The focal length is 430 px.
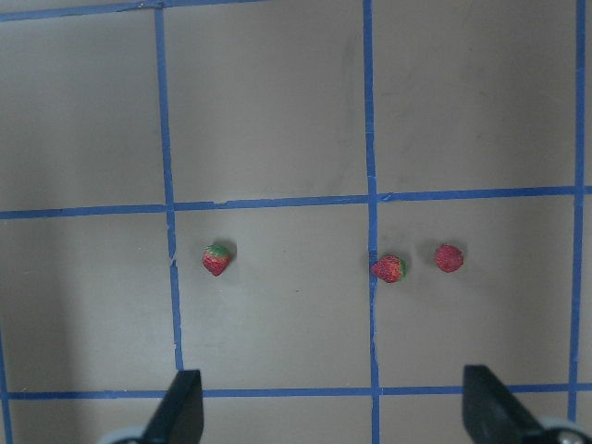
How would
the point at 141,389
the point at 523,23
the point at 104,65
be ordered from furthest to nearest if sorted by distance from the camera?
the point at 141,389 → the point at 104,65 → the point at 523,23

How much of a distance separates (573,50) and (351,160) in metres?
0.270

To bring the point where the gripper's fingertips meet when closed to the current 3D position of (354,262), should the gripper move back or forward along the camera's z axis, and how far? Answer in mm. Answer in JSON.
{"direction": "forward", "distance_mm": 352}

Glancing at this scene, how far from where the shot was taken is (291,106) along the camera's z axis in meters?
0.496

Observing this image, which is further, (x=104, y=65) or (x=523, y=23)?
(x=104, y=65)

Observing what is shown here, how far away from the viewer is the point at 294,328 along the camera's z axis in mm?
525

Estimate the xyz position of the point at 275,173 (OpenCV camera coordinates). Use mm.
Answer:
(-26, -59, 506)

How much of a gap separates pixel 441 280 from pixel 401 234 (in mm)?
73

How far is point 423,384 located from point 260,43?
449 millimetres

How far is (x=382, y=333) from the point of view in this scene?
0.519 metres

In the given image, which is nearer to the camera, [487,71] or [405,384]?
[487,71]

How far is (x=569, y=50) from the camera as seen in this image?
472 mm

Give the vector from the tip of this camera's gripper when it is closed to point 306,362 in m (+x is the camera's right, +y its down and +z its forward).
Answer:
(-0.001, 0.113, 0.368)

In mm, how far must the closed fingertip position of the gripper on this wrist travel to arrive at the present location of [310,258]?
354

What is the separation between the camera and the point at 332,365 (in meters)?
0.527

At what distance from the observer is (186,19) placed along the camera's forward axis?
19.39 inches

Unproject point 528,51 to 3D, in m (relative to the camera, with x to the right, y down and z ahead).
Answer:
(0.257, -0.191, 0.475)

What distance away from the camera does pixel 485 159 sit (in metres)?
0.491

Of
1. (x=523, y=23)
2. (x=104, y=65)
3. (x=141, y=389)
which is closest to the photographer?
(x=523, y=23)

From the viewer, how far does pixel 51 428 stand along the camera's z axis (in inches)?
21.95

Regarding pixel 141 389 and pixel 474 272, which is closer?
pixel 474 272

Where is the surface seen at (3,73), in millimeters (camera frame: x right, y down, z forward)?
(-353, -180, 512)

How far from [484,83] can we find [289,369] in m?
0.406

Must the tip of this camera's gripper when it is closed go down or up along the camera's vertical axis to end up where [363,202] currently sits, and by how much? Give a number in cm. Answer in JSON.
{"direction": "up", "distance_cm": 8.3}

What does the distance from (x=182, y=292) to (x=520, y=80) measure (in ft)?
1.521

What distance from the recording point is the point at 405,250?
50.7 centimetres

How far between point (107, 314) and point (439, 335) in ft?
1.342
